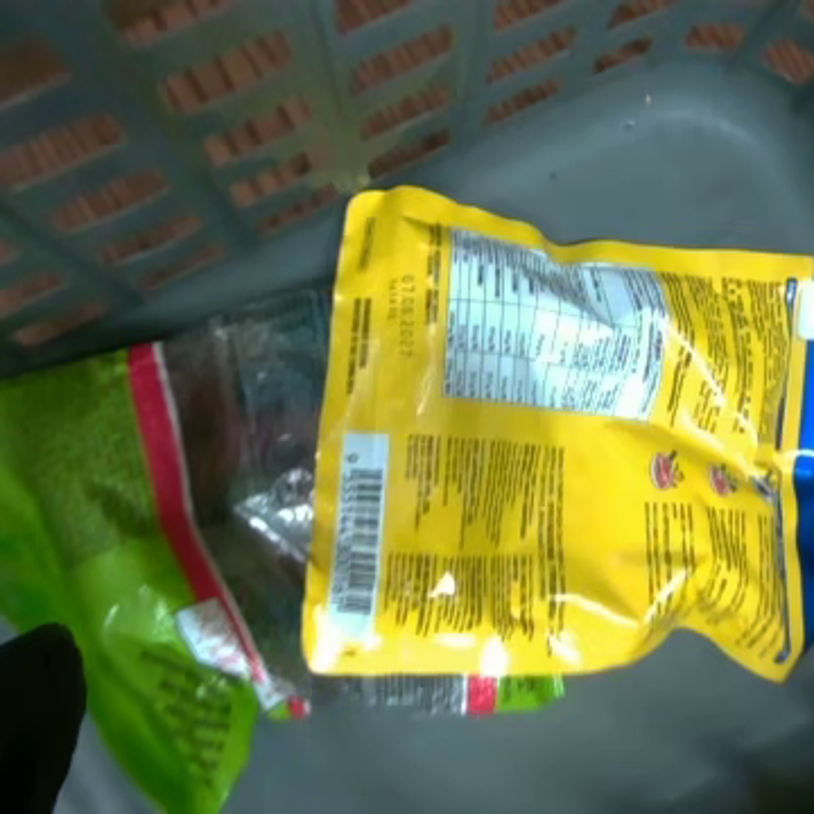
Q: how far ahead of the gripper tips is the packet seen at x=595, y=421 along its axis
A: 119 mm.
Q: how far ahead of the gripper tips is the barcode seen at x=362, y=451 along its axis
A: 98 mm.
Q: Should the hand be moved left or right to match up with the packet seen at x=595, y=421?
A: Right.
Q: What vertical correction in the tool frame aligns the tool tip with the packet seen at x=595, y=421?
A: 25 mm down.
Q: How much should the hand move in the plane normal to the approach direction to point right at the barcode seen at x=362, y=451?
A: 25 mm to the left / 23 mm down.
